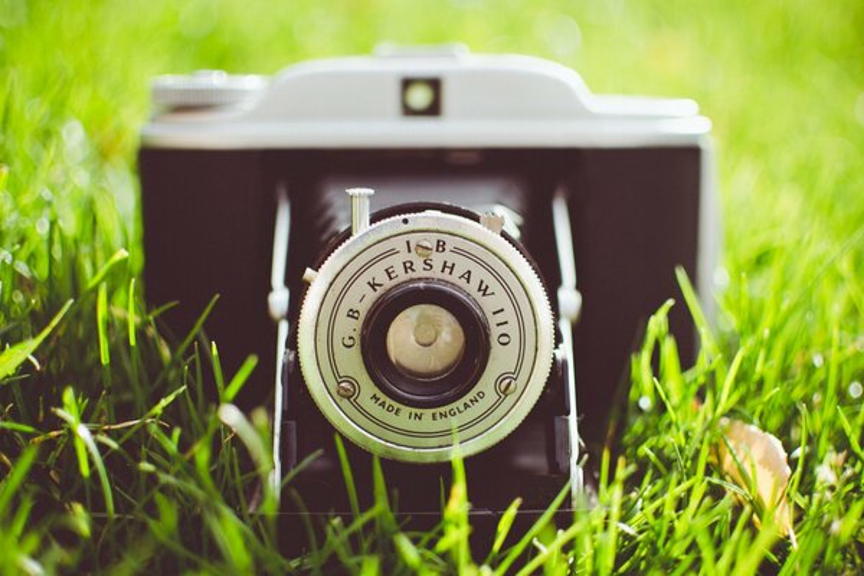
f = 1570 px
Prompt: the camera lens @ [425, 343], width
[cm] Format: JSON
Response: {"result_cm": 2.7}

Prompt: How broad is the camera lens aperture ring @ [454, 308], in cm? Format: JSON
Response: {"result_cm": 5.5}

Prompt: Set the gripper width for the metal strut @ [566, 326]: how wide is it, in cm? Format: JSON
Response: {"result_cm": 0.5}

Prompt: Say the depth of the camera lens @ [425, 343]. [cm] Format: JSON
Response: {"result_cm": 33.7}

